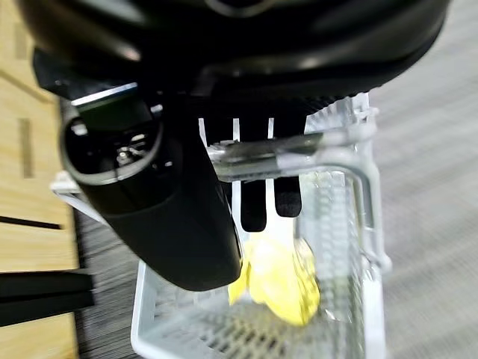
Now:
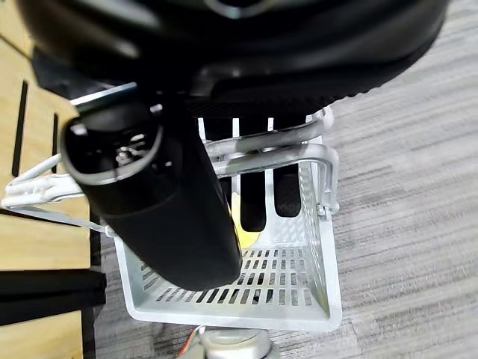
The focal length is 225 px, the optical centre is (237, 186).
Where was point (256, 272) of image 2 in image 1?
hidden
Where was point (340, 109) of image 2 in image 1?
hidden
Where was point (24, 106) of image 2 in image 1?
out of view
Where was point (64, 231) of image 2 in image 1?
[51, 234]
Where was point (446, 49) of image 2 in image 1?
hidden
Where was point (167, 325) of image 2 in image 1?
hidden
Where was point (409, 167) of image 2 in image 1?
hidden
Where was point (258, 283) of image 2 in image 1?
hidden
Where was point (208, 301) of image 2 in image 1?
hidden
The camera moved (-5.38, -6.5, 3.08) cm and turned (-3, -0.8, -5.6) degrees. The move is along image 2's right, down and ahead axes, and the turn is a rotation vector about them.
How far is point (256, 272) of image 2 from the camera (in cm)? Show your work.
Same point in image 1: hidden, so can't triangulate
Depth by eye: about 38.3 cm
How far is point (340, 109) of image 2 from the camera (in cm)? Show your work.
Same point in image 1: hidden, so can't triangulate
Depth by eye: about 65.5 cm
